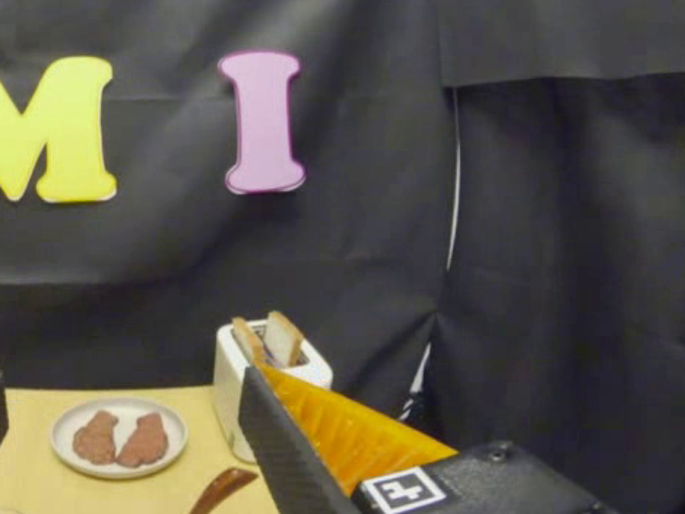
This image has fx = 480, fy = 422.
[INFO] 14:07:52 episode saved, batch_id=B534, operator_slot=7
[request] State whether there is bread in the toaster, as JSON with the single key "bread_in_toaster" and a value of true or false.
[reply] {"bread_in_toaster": true}
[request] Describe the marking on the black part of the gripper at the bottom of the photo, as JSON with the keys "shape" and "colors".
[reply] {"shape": "square marker", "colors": ["black", "white"]}
[request] How much distance separates the camera from the surface at (x=127, y=323)? In inches, please. Round it. Leave out the unit.
[reply] 33
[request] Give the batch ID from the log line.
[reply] B534
[request] the surface at (x=40, y=162) or the plate @ (x=119, y=435) nearer to camera
[reply] plate @ (x=119, y=435)
[request] The surface at (x=40, y=470) or the surface at (x=196, y=57): which one is nearer the camera?
[reply] surface at (x=40, y=470)
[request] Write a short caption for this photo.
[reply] Gripper near a toaster and plate
